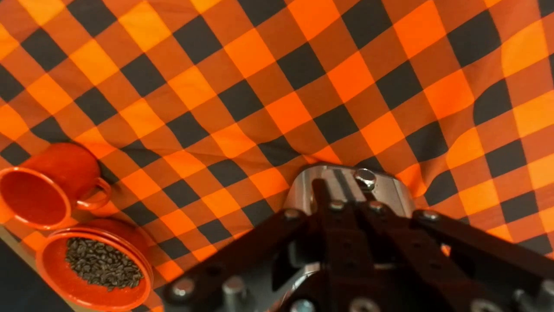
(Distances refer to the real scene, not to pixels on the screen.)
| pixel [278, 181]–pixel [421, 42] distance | 0.234 m |
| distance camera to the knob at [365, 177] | 0.352 m |
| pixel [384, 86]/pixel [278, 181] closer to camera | pixel [384, 86] |
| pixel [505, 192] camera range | 0.404 m |
